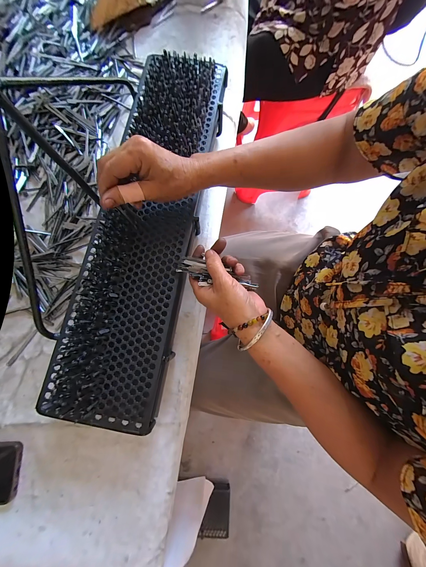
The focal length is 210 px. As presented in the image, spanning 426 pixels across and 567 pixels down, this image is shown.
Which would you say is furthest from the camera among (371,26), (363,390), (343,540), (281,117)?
(343,540)

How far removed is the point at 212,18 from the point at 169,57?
27.3 centimetres

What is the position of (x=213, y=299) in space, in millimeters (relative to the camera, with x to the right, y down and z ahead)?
(0, 20, 256)

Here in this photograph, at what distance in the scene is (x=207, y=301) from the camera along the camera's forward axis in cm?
26.1

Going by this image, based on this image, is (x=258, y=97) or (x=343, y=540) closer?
(x=258, y=97)

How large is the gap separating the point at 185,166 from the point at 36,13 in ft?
1.793

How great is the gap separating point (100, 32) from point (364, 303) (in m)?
0.738

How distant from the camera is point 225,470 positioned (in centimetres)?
82.3

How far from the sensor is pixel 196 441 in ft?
2.818

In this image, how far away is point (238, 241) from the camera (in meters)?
0.446

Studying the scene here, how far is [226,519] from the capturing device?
766 mm

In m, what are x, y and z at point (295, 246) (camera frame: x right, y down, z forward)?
(0.161, -0.072, 0.404)

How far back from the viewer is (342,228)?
98.6 centimetres

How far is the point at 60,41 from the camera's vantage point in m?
0.426

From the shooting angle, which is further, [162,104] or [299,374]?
[162,104]

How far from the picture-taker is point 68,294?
13.97 inches

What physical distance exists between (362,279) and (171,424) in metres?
0.325

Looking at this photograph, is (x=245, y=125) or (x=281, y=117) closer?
(x=281, y=117)

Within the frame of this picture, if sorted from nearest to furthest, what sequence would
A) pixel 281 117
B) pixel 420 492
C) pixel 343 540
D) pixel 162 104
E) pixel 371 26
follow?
pixel 420 492 → pixel 162 104 → pixel 371 26 → pixel 281 117 → pixel 343 540

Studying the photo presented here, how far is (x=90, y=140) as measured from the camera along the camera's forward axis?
40.8 centimetres

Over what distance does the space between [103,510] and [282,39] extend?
3.284ft

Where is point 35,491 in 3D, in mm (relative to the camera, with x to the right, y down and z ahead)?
(-264, 309, 306)

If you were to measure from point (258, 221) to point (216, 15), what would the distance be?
2.246ft
